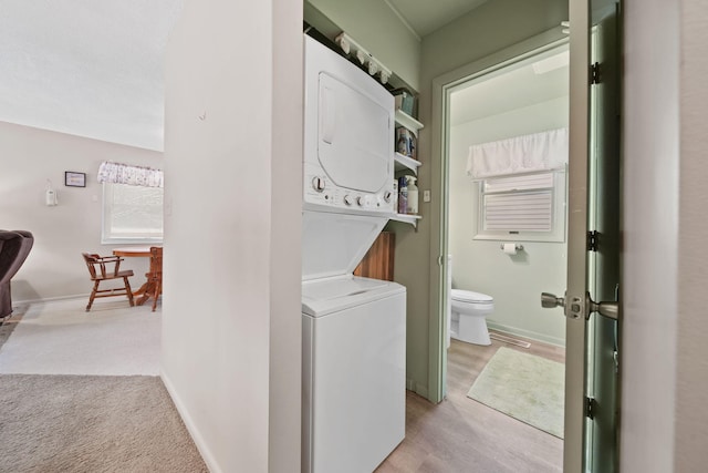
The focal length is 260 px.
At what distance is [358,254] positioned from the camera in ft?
5.45

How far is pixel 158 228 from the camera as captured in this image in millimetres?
4898

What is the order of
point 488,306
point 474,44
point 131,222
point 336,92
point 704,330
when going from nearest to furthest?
point 704,330 → point 336,92 → point 474,44 → point 488,306 → point 131,222

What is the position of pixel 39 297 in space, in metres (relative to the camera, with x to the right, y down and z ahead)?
(-4.61, 0.89, 3.81)

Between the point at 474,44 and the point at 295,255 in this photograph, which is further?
the point at 474,44

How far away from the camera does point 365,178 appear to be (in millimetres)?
1374

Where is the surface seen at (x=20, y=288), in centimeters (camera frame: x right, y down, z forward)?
(-473, 74, 370)

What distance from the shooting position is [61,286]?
3.97 m

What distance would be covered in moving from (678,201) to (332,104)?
1154 mm

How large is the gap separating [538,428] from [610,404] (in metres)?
1.14

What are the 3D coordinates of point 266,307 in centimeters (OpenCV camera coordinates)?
(-28, 23, 83)

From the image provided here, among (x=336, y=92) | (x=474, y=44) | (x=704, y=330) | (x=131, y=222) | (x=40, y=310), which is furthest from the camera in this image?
(x=131, y=222)

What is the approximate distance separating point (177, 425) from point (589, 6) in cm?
247

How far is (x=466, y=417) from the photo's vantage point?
165cm

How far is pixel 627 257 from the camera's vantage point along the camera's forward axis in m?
0.52

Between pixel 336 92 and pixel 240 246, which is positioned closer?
pixel 240 246

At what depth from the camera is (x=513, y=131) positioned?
2.92 meters

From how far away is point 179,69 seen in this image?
63.2 inches

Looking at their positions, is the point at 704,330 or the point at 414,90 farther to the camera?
the point at 414,90

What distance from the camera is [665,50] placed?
0.32 metres

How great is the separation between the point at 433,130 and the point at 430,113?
13 centimetres

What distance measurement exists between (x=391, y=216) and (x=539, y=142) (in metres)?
2.19

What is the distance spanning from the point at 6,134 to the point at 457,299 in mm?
6275
